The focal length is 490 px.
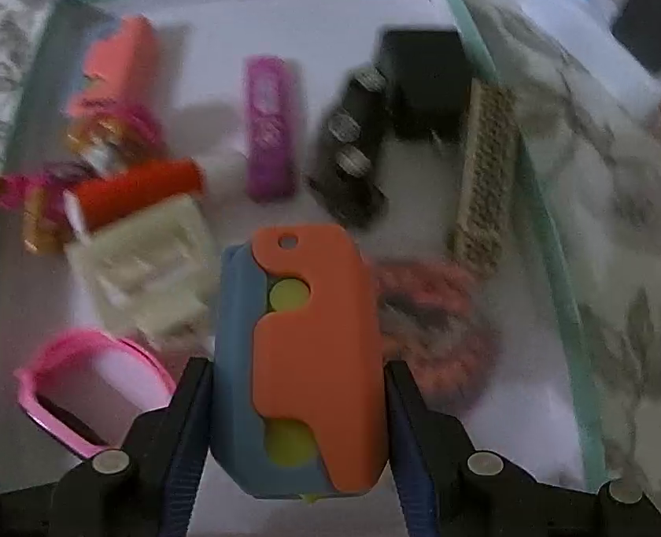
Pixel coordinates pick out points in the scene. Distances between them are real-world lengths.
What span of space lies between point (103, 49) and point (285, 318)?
0.194 m

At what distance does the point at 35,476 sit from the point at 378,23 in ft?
0.951

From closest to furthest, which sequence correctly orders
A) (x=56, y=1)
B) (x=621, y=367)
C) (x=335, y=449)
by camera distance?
1. (x=335, y=449)
2. (x=621, y=367)
3. (x=56, y=1)

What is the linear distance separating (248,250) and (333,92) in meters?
0.141

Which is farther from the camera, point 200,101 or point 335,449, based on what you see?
point 200,101

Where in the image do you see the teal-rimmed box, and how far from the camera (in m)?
(550, 244), 0.184 m

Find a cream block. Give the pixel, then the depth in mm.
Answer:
[146, 276], 166 mm

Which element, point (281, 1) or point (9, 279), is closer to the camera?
point (9, 279)

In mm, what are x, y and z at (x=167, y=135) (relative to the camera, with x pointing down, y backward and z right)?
(-64, -219, -79)

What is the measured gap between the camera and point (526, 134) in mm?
235

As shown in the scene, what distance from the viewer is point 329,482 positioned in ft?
0.327

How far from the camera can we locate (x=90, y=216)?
160mm

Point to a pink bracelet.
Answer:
(95, 383)

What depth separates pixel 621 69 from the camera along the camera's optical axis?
238 mm

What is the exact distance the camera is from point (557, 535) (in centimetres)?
6.7

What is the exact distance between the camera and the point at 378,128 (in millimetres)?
197

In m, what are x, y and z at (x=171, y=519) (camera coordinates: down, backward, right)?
(0.045, -0.074, -0.027)

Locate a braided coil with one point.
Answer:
[433, 320]

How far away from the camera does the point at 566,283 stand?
0.572ft

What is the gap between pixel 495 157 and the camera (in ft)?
0.618

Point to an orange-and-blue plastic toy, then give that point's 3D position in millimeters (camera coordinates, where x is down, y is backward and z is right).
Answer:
[300, 359], at (21, -109, -7)

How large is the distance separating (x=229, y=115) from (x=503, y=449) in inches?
7.72
